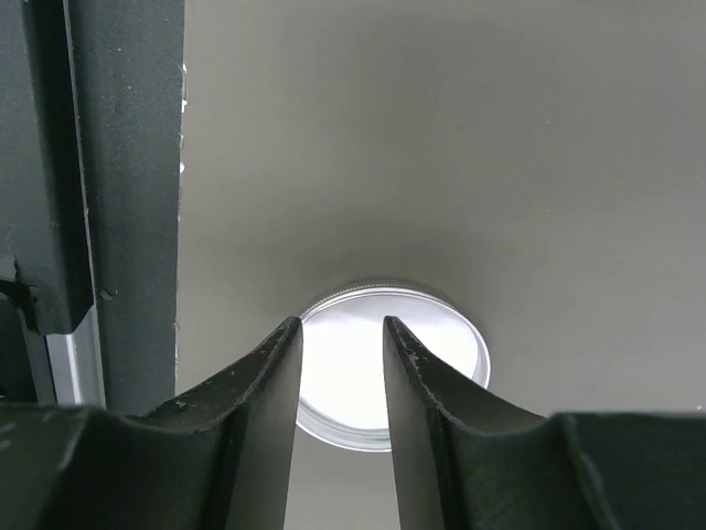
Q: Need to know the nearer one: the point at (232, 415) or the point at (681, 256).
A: In the depth comparison of the point at (232, 415) and the point at (681, 256), the closer one is the point at (232, 415).
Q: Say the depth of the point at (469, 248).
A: From where the picture was taken, the point at (469, 248) is about 155 millimeters away.
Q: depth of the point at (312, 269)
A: The point at (312, 269) sits 159 millimeters from the camera.
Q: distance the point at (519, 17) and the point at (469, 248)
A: The distance from the point at (519, 17) to the point at (469, 248) is 73 millimeters.
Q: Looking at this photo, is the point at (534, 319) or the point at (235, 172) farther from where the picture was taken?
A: Between the point at (534, 319) and the point at (235, 172), the greater distance from the camera belongs to the point at (534, 319).
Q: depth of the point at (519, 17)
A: From the look of it, the point at (519, 17) is 118 millimeters from the camera.
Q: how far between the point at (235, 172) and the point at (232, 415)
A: The point at (235, 172) and the point at (232, 415) are 90 millimeters apart.
